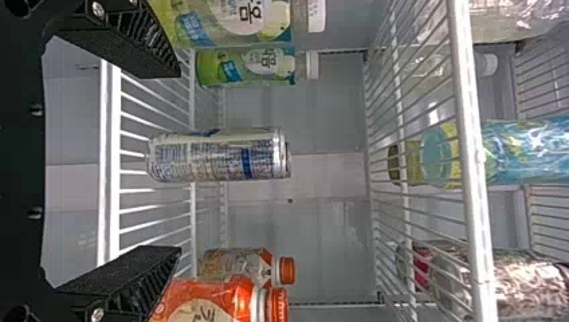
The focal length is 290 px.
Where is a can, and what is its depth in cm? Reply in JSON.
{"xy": [216, 154], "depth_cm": 27.9}
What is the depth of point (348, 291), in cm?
54.0
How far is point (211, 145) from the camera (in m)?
0.280
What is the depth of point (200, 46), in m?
0.296
